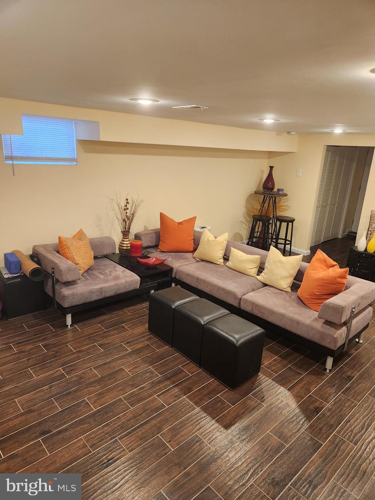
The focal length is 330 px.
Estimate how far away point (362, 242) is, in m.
5.22
